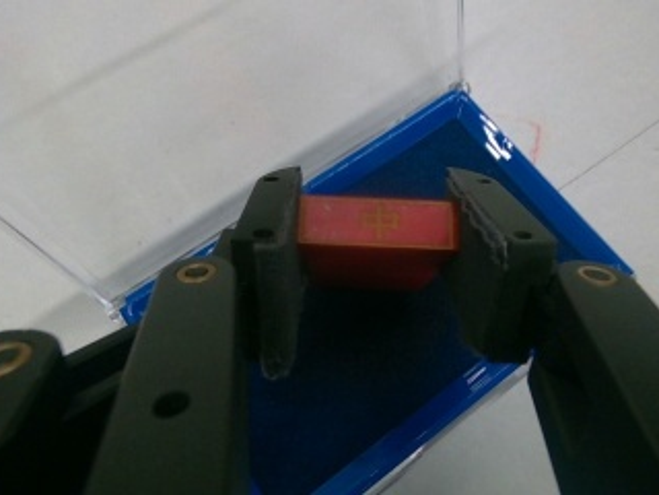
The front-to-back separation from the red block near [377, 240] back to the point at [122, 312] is 3.1 cm.
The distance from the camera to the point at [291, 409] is 12.4 cm.
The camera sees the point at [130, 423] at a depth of 5.0 cm.
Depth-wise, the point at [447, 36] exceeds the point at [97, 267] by 2.8 cm.
